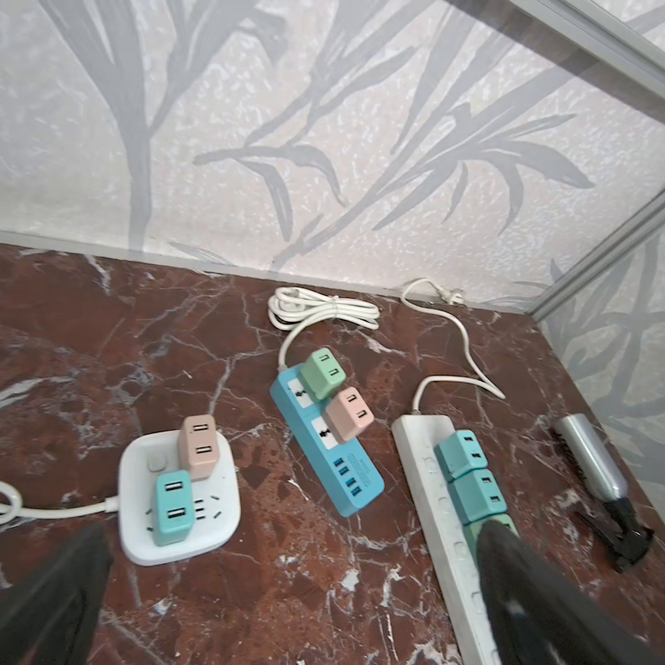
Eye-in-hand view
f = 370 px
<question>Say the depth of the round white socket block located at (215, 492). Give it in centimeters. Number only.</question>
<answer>33</answer>
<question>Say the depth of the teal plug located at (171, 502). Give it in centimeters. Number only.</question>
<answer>27</answer>
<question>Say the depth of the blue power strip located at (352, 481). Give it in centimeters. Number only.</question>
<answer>39</answer>
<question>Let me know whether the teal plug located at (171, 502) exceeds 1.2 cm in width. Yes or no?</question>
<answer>yes</answer>
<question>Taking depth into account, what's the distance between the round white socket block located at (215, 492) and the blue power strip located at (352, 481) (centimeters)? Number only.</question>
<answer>15</answer>
